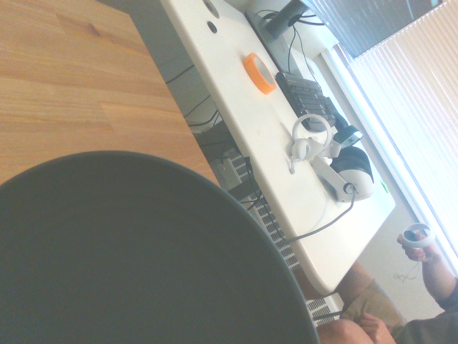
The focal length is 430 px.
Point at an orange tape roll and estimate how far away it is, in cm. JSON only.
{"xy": [256, 69], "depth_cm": 104.3}
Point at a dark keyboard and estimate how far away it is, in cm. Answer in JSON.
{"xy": [305, 98], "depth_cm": 136.5}
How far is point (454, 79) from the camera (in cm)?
220.2
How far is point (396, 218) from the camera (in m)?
2.350
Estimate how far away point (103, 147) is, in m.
0.477
